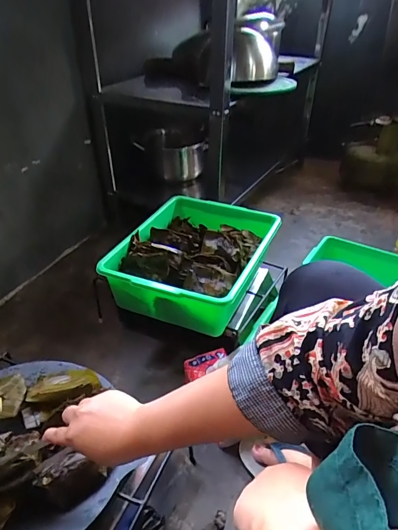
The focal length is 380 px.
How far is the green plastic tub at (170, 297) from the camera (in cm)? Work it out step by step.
Edges: (101, 258), (241, 301)
Real size ≈ 35.3 cm
Size in pixels = √((241 − 101)² + (301 − 258)²) = 146 px
Depth = focal length × real size ÷ size in pixels = 380 × 35.3 ÷ 146 = 91.9 cm
